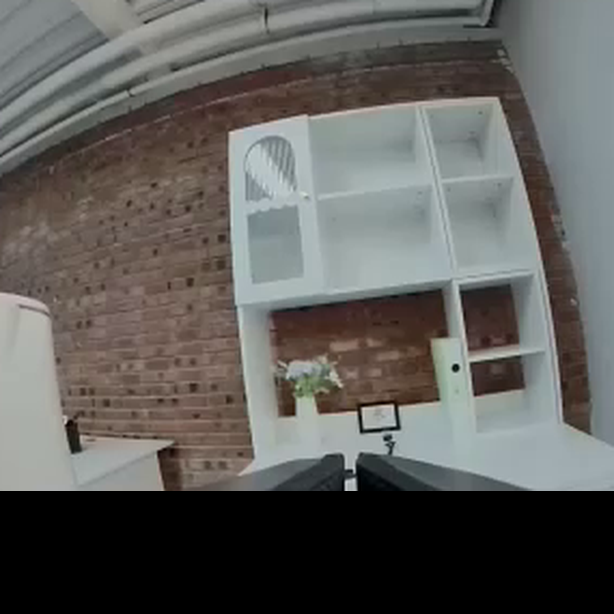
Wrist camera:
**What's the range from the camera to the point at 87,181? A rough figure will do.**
Roughly 1.9 meters.

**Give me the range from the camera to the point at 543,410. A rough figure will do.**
Roughly 0.8 meters.

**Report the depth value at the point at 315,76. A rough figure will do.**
Roughly 1.7 meters.

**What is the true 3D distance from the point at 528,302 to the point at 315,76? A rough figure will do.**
Roughly 1.5 meters.

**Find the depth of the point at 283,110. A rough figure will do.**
Roughly 1.7 meters.

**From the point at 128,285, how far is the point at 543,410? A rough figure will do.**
Roughly 1.9 meters.

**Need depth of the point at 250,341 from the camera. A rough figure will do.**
Roughly 1.1 meters.

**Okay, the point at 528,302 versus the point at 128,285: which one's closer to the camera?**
The point at 528,302.

